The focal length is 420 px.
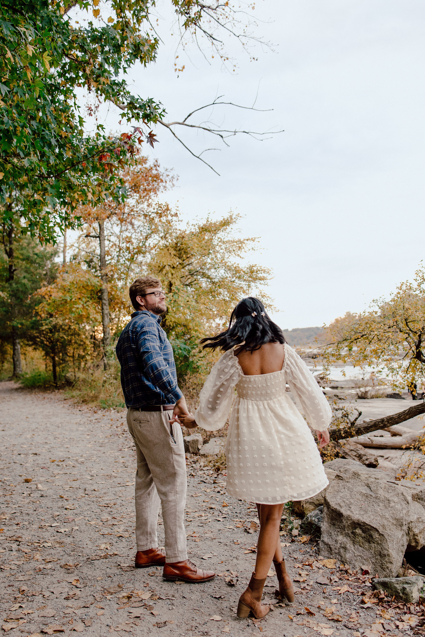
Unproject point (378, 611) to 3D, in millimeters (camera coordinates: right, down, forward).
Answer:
(1166, 2064, 2959)

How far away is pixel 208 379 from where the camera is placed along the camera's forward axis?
2848 millimetres

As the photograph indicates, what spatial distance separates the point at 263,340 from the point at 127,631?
208cm

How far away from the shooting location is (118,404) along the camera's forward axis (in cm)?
1303

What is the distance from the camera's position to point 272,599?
120 inches

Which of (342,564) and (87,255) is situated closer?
(342,564)

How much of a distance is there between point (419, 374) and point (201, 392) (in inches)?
229

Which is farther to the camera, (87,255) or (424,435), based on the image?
(87,255)

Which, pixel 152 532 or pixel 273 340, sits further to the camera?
pixel 152 532

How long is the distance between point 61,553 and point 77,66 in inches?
243

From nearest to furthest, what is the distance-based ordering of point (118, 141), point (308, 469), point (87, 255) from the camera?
1. point (308, 469)
2. point (118, 141)
3. point (87, 255)

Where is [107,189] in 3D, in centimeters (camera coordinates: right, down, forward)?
(-156, -192, 626)

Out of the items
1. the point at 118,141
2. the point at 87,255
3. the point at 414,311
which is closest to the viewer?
the point at 118,141

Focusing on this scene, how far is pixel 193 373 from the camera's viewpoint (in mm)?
12727

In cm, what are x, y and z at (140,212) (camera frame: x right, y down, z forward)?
(-281, -415, 1647)

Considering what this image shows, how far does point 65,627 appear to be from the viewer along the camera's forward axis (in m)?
2.79

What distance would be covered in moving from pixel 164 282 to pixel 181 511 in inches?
484

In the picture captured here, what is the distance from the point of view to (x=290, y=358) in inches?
112

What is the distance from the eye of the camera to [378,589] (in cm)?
319

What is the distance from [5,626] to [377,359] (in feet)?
20.6

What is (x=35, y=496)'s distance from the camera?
224 inches

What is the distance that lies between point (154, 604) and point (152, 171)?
52.5 ft

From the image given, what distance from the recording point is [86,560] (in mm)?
3795
